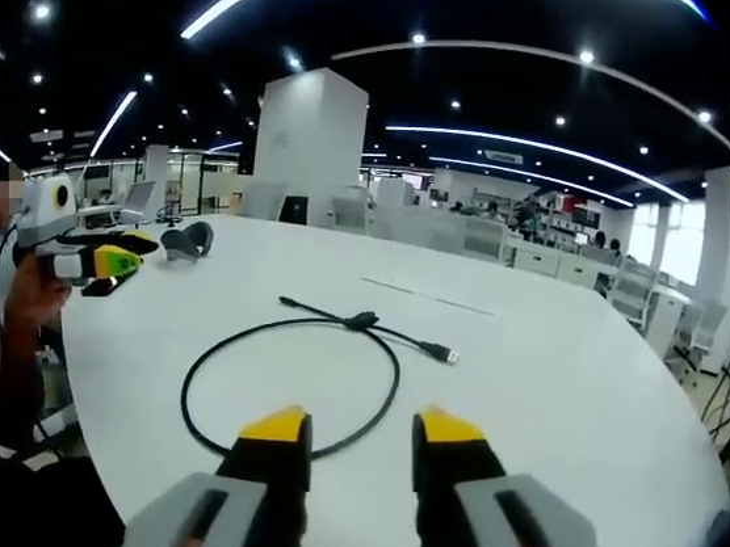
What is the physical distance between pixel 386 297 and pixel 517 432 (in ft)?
1.255

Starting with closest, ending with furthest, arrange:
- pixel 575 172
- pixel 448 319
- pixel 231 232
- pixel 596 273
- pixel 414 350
pixel 414 350 < pixel 448 319 < pixel 231 232 < pixel 596 273 < pixel 575 172

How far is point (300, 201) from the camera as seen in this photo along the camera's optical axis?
119.82 inches

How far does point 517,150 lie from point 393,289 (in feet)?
21.921

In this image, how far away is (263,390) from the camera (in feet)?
0.812

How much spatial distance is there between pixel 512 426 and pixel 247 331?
0.341 m

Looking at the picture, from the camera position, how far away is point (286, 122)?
3104 mm

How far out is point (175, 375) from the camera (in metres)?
0.233

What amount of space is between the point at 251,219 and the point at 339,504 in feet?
6.091

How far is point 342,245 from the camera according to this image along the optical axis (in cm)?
108.6

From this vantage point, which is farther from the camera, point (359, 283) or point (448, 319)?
point (359, 283)

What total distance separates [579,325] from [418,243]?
3.012 ft

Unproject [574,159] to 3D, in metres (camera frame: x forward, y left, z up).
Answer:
(4.747, -4.967, 2.734)

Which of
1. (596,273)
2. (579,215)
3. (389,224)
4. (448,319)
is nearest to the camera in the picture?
(448,319)

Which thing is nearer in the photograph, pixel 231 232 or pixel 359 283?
pixel 359 283

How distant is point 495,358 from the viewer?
1.161 feet

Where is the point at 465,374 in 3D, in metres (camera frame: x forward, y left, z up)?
(0.314, -0.126, -0.126)

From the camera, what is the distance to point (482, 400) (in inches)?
10.41

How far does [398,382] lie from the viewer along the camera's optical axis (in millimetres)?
281

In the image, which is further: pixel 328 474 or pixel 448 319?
pixel 448 319

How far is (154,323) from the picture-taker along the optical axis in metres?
0.321

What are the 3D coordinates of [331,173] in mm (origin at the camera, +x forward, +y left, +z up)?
(3418, 429, 1300)

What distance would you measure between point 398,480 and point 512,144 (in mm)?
6864
